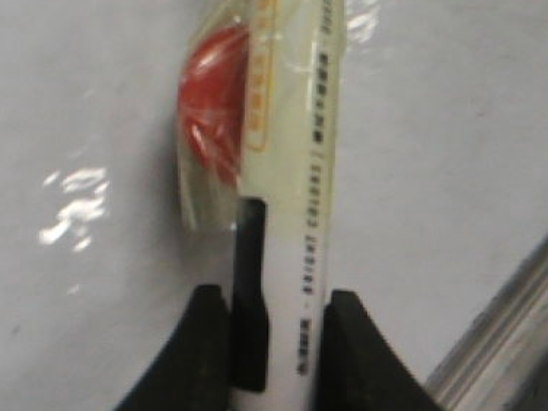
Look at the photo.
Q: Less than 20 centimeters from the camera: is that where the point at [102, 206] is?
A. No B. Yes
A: B
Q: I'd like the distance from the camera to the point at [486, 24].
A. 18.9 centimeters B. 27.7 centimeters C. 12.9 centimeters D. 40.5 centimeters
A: A
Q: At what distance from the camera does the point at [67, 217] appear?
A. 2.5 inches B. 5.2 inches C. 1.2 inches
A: B
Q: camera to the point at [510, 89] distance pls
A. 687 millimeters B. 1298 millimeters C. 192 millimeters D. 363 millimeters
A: C
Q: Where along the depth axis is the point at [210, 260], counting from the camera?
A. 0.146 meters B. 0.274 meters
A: A
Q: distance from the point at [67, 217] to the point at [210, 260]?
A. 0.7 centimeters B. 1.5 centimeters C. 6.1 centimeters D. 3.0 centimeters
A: D
